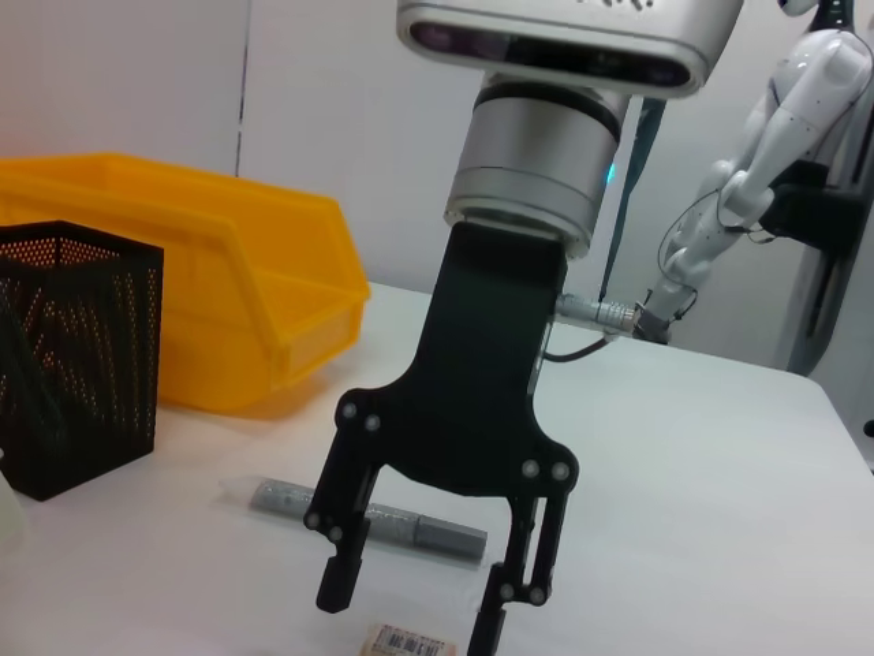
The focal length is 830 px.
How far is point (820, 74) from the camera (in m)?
1.690
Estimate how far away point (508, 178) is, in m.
0.249
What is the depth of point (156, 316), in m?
0.413
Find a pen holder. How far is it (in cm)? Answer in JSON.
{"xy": [68, 356], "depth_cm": 37.2}
